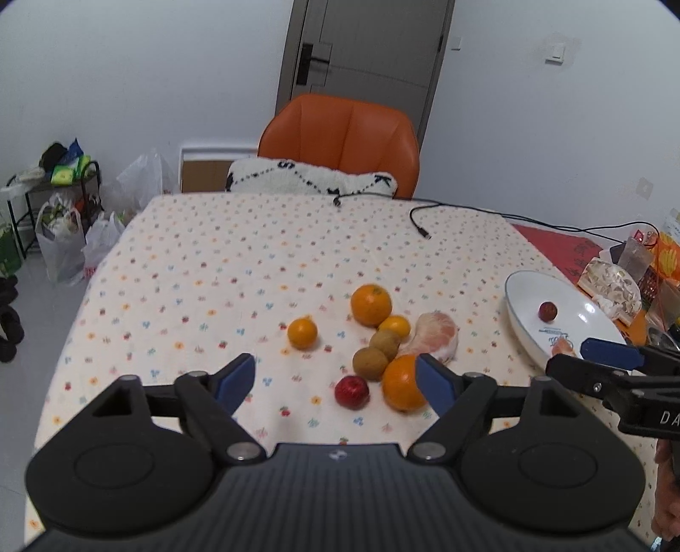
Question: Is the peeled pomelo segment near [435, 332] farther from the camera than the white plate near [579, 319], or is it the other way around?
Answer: The white plate, by depth.

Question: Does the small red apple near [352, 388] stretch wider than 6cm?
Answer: No

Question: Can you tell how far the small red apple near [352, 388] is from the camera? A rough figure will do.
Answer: 22cm or so.

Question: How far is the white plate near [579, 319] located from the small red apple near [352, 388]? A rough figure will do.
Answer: It comes to 35cm.

